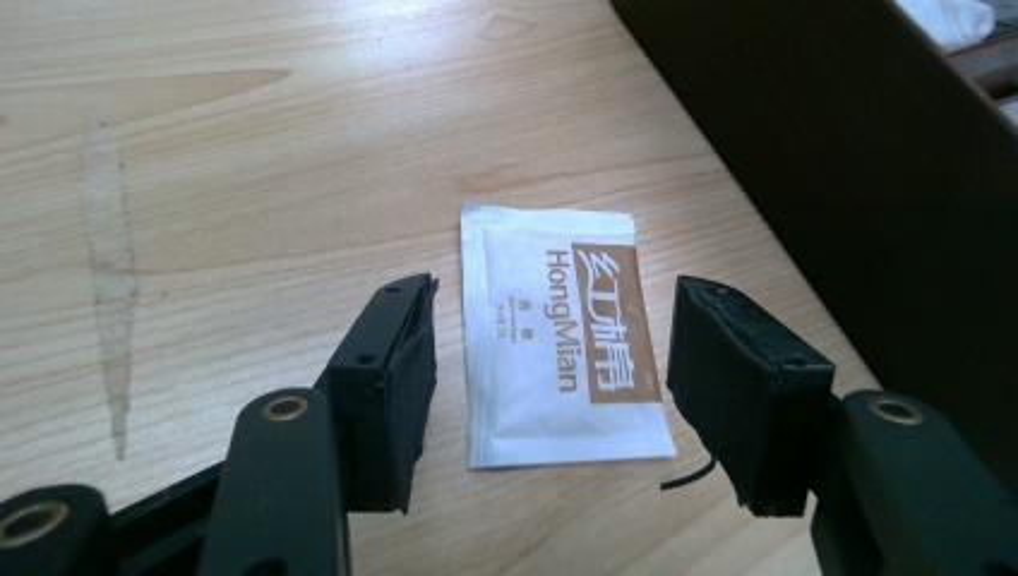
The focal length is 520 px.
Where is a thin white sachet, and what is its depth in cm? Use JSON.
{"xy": [563, 390], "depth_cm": 12.9}
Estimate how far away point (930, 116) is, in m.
0.112
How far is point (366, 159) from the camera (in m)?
0.149
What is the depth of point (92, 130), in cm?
13.8
